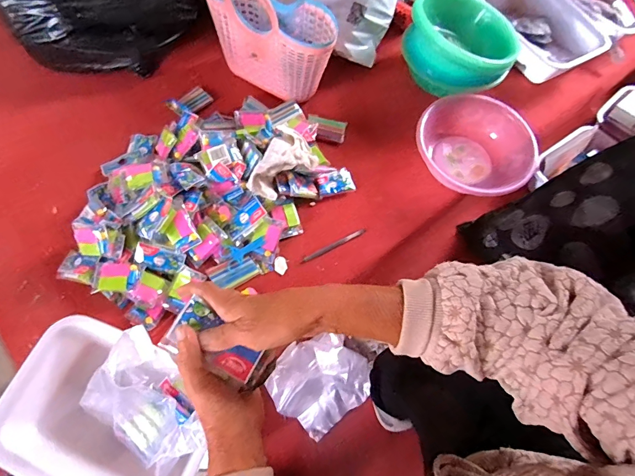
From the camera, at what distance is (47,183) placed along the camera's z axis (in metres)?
0.72

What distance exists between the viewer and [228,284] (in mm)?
648

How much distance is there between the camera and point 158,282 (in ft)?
2.06

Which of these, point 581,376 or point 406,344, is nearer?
point 581,376

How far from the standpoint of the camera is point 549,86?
0.98 meters

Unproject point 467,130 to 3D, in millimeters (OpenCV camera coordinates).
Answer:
(315, -226, 822)

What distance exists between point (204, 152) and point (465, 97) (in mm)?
539

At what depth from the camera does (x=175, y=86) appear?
83.1cm

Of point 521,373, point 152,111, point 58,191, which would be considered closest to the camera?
point 521,373

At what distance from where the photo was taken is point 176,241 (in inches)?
25.43

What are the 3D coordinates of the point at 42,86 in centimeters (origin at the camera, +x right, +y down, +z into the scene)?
(-60.7, -33.2, 79.7)

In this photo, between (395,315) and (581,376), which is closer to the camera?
(581,376)

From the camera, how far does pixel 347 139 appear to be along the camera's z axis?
0.84 meters

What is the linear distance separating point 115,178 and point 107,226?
11.5 centimetres

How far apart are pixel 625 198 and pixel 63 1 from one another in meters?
1.10

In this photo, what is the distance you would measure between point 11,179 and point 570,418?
0.93m

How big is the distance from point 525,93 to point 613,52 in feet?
0.69

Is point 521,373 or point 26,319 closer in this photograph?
point 521,373

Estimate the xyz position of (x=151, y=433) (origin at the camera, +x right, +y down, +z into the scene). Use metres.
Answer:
(-0.239, 0.281, 0.505)

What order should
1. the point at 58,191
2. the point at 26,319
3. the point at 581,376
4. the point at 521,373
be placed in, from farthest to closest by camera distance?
the point at 58,191
the point at 26,319
the point at 521,373
the point at 581,376

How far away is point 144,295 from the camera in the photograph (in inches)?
24.02

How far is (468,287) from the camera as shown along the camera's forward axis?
1.002 feet

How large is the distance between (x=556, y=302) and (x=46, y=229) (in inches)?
31.77
